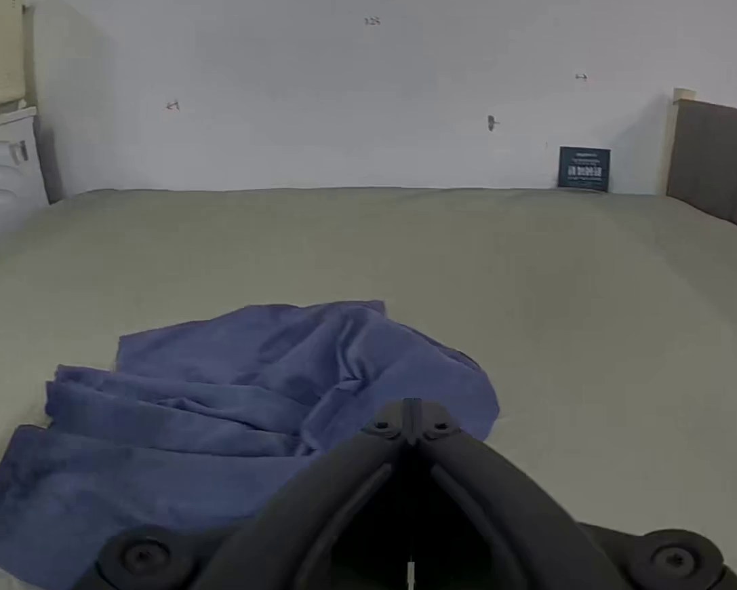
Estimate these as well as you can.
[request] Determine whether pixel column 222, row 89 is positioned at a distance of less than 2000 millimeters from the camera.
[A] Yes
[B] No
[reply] [A]
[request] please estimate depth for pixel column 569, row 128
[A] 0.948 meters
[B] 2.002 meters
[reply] [A]
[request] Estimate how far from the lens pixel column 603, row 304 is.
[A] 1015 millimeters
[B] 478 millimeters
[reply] [B]
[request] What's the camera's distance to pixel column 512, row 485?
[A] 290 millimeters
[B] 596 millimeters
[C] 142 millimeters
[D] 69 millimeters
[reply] [D]
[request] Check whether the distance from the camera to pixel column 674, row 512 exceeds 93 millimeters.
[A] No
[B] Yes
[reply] [B]
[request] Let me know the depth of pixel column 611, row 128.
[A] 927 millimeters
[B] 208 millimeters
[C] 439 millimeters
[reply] [A]
